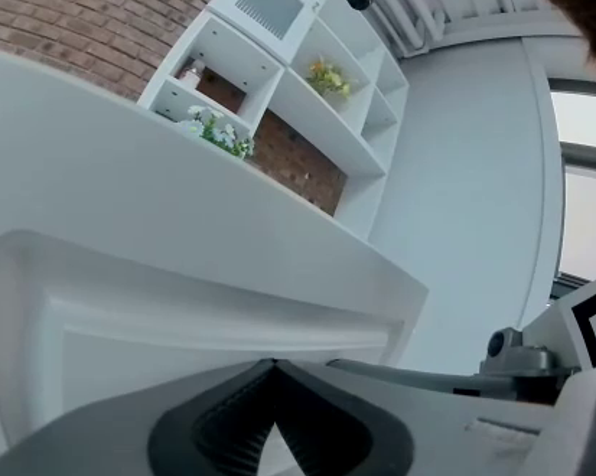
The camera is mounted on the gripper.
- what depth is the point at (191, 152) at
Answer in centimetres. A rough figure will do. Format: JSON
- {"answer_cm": 7}
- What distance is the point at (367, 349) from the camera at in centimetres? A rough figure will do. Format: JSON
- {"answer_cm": 16}
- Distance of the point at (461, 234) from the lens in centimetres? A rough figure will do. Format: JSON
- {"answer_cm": 99}
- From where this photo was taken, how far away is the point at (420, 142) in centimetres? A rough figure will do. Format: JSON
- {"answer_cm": 129}
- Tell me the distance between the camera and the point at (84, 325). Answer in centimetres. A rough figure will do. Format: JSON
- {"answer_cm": 6}
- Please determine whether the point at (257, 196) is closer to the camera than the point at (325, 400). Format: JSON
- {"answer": false}
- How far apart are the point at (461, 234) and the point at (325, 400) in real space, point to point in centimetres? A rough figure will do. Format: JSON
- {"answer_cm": 123}
